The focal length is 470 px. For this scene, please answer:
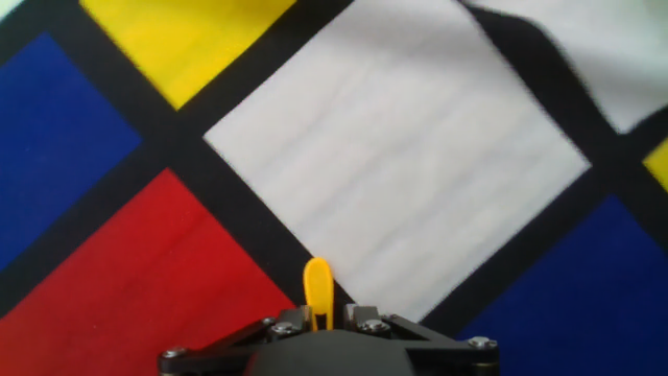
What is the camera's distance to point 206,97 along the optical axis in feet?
0.89

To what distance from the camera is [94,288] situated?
0.27 metres

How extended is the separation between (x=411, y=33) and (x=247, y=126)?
10.9 centimetres

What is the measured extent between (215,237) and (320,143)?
82 millimetres

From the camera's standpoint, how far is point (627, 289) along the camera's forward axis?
0.28 m

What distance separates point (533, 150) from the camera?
27.9 centimetres

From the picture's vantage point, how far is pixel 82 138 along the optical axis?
0.881 ft

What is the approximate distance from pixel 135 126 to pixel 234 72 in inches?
2.53

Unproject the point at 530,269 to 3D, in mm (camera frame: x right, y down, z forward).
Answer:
(115, 51, 280)

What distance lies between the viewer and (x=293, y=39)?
0.27 metres

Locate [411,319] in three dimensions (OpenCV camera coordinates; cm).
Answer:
(4.4, 7.9, 27.7)

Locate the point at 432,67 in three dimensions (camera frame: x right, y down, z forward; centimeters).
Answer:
(5.6, -6.8, 27.6)

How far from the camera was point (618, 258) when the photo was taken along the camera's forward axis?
0.925 ft

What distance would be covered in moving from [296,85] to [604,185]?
0.627 ft

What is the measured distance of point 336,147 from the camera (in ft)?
0.90

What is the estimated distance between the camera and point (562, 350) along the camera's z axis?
28.1 cm

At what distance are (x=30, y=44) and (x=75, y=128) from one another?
0.05 m

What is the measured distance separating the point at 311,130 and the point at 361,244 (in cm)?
7.3
